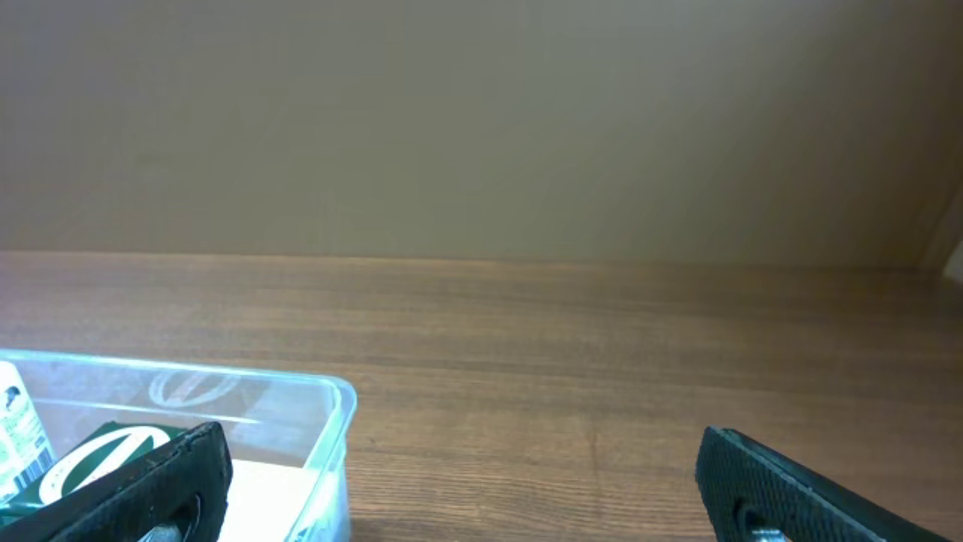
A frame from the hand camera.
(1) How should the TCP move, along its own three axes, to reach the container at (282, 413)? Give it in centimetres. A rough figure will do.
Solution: Left by 11 centimetres, then down by 11 centimetres, then forward by 14 centimetres.
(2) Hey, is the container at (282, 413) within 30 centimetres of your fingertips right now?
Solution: Yes.
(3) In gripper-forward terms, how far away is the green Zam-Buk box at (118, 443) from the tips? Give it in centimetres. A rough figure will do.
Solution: 13 centimetres.
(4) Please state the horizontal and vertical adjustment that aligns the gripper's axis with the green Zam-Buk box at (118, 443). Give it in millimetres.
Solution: Left by 199 millimetres, then down by 127 millimetres.
